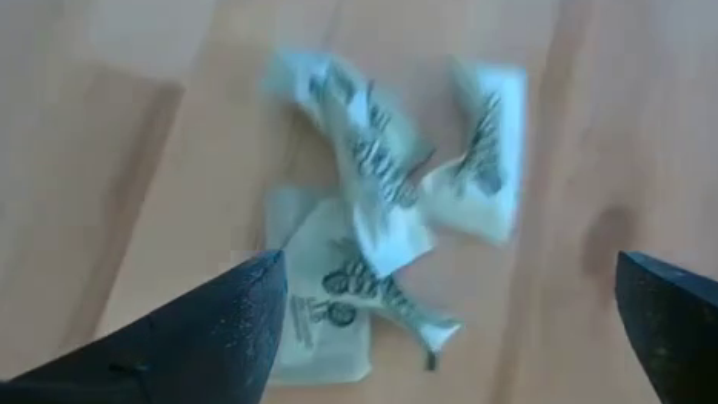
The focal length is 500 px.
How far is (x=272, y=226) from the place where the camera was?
16.9cm

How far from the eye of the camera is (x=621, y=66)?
173 millimetres

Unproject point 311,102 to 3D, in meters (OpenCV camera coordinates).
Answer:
(-0.015, -0.032, 0.160)

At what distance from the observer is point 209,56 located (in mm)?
182

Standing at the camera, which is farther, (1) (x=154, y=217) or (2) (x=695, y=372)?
(1) (x=154, y=217)

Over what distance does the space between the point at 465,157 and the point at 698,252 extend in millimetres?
87

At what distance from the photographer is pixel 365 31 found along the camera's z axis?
18.1 centimetres

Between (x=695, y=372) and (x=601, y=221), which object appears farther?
(x=601, y=221)

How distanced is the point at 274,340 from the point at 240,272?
0.052 feet

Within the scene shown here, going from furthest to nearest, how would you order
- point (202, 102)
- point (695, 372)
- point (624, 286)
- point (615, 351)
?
1. point (202, 102)
2. point (615, 351)
3. point (624, 286)
4. point (695, 372)

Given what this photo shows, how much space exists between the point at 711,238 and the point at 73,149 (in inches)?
8.72

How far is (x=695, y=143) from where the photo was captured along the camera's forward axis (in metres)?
0.167

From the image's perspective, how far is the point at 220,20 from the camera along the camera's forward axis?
185mm

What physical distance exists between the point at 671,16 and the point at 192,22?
17.9 cm

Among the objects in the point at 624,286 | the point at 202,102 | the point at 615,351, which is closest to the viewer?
the point at 624,286

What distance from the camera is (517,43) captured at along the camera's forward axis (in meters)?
0.177

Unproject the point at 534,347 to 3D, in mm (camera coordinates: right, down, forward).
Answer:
(57, 47, 158)

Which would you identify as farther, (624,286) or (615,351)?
(615,351)

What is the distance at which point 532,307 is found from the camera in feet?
0.526

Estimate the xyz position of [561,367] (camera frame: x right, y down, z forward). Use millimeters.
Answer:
(66, 54, 157)

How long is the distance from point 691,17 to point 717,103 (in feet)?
0.116

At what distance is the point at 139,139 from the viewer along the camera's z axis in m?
0.178

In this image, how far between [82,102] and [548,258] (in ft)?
0.556
